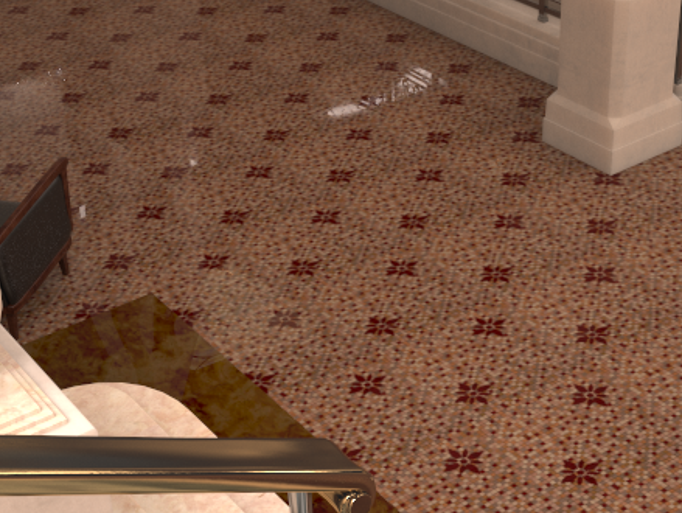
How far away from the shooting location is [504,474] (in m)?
4.46

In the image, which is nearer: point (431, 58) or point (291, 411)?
point (291, 411)

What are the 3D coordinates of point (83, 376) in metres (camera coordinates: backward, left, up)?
(-5.04, 0.96, -0.45)

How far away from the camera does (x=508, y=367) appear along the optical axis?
495 cm

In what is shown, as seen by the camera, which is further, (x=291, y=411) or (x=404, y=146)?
(x=404, y=146)

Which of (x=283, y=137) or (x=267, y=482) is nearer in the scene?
(x=267, y=482)

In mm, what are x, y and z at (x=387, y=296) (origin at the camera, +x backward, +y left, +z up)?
(-5390, -182, -157)

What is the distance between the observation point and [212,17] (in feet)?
26.1

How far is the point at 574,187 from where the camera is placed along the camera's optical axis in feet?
19.8

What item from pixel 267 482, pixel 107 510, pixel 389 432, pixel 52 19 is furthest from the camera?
pixel 52 19

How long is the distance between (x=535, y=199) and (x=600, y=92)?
55 centimetres

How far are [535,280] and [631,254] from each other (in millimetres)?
434

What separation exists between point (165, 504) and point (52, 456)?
1550 mm

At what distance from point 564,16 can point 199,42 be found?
2.39 meters

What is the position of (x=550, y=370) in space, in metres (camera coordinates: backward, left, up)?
(-4.92, -0.75, -0.41)

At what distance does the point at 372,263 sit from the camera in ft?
18.4

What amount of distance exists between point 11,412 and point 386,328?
6.60ft

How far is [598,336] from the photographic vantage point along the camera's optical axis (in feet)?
16.7

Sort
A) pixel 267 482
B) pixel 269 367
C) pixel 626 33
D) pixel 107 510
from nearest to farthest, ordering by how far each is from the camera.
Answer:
pixel 267 482, pixel 107 510, pixel 269 367, pixel 626 33

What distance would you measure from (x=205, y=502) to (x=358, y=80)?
341cm

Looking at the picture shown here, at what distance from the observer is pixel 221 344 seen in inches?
203

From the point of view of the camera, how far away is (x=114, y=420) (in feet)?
15.0

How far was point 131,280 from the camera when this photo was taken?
559 cm
